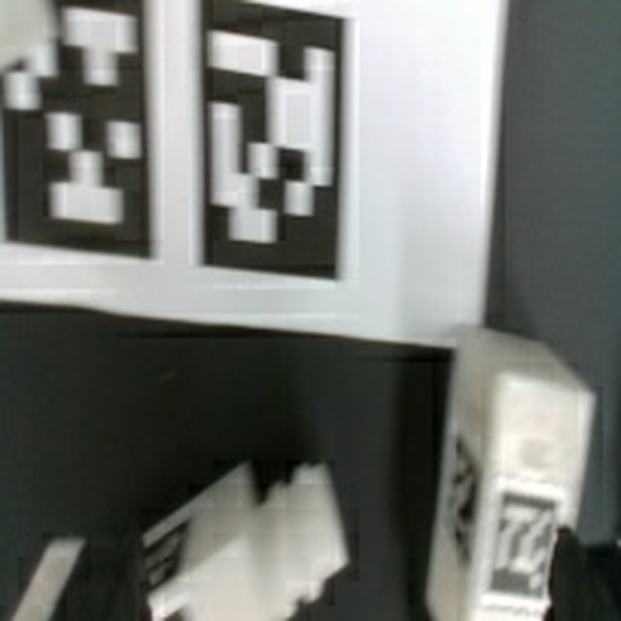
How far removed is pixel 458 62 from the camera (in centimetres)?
15.6

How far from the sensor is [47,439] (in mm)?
164

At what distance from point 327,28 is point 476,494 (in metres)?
0.10

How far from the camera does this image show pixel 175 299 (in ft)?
0.53

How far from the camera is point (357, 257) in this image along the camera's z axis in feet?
0.54

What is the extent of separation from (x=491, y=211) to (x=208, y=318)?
9.9 centimetres

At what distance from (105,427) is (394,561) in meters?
0.11

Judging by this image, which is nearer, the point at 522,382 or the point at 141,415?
the point at 522,382

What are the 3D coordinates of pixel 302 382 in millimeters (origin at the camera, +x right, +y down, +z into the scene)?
(-3, 14, 168)

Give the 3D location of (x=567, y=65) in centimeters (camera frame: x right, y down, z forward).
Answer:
(8.6, -4.6, 16.0)

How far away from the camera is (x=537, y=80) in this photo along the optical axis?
6.29 inches

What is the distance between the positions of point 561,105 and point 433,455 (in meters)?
0.08

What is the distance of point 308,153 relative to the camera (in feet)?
0.51

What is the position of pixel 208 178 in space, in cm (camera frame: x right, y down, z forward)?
(-3.3, -2.4, 15.5)

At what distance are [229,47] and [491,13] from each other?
0.08m

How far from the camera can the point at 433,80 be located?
0.513 ft

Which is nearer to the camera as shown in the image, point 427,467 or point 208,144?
point 208,144

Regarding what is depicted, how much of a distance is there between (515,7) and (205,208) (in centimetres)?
10.7

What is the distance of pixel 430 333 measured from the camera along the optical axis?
0.555ft

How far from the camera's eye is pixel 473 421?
15.5 cm

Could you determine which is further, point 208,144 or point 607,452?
point 607,452
